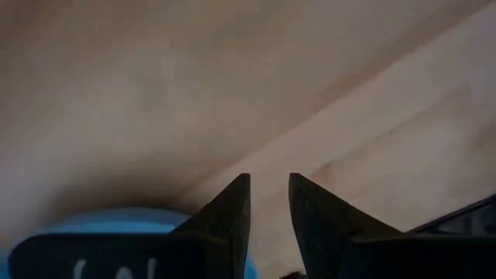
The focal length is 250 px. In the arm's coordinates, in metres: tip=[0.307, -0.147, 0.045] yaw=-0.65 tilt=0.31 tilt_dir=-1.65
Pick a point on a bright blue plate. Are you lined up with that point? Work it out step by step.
Bright blue plate: pixel (117, 221)
Going straight down, the gripper lands at: (250, 121)
Error right in the image ≈ -0.089 m
Error up in the image ≈ -0.051 m
Image right, in the arm's axes = (cos(yaw), sin(yaw)) = (cos(-0.65), sin(-0.65)) = (0.796, -0.605)
Image up, in the arm's axes = (-sin(yaw), cos(yaw)) = (0.605, 0.796)
Move = error right × image right + error up × image up = -0.089 × (0.796, -0.605) + (-0.051) × (0.605, 0.796) = (-0.102, 0.013) m
Goal = tip + move = (0.307, -0.147) + (-0.102, 0.013) = (0.205, -0.134) m
Length of the move = √((-0.102)² + 0.013²) = 0.103 m
Lined up (within 0.02 m)? 0.103 ≥ 0.02, so no
